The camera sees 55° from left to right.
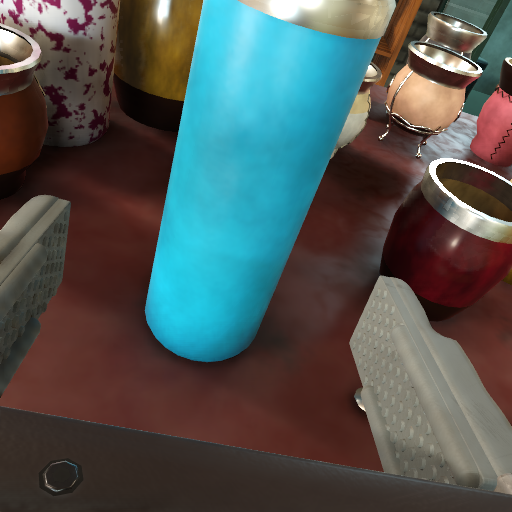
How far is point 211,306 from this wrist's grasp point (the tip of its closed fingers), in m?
0.130

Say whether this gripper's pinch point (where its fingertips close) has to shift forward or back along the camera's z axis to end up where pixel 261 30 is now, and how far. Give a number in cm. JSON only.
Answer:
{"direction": "forward", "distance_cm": 3.4}

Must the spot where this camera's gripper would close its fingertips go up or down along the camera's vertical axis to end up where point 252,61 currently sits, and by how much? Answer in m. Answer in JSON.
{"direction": "up", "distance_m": 0.084}

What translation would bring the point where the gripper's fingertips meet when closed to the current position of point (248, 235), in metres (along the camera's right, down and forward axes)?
(0.007, -0.017, 0.095)

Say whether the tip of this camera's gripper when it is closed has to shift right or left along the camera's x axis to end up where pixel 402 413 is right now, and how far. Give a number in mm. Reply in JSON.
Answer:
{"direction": "right", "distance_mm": 47}

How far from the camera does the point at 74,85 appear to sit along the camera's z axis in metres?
0.421

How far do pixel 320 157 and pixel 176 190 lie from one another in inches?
3.00

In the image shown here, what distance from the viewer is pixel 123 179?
44.5cm

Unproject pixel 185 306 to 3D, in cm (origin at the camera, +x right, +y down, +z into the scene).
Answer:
(-4.1, 3.0, 28.5)

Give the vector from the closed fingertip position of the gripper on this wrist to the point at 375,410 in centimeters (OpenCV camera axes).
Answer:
(4.3, 3.5, -2.2)

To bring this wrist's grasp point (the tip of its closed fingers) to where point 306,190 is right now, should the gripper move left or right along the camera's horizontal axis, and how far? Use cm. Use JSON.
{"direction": "right", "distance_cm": 3.6}

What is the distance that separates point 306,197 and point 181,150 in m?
0.067

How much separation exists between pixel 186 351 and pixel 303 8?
20.8 centimetres

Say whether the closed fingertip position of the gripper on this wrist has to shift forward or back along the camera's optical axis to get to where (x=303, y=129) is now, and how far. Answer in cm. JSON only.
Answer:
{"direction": "forward", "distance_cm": 6.0}

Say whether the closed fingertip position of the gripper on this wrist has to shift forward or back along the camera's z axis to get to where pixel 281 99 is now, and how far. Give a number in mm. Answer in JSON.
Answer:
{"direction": "forward", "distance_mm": 49}

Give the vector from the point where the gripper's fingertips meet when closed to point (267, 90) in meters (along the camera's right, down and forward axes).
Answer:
(0.015, -0.075, 0.047)

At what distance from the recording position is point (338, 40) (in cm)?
19.0

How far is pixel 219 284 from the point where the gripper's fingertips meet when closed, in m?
0.117

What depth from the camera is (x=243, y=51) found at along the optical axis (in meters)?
0.194

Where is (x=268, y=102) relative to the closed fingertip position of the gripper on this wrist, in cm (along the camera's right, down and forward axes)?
(1.6, -7.1, 5.0)
